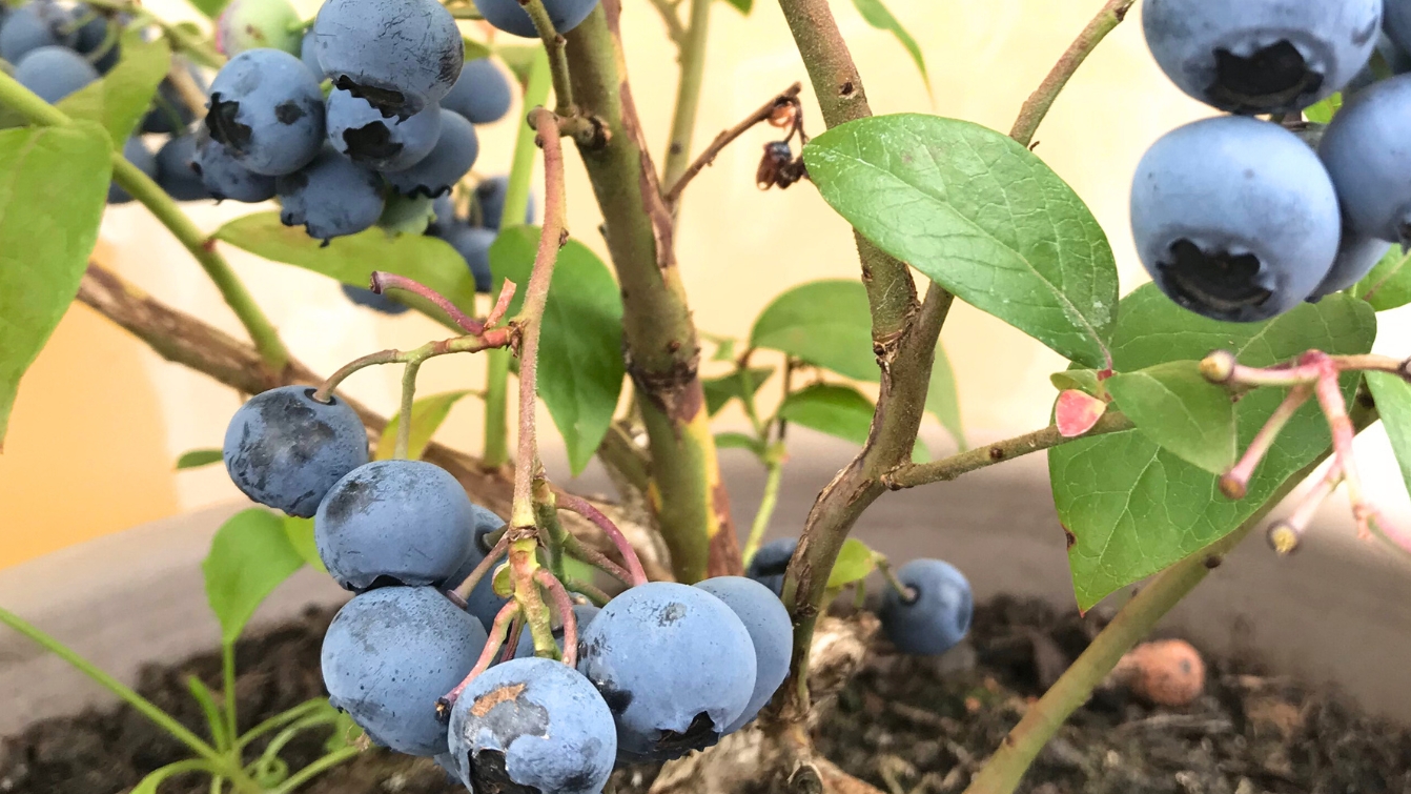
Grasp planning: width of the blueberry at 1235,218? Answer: Approximately 1.4 centimeters.
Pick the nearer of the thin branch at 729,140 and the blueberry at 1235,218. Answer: The blueberry.
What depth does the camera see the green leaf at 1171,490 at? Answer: Approximately 12.1 centimeters.
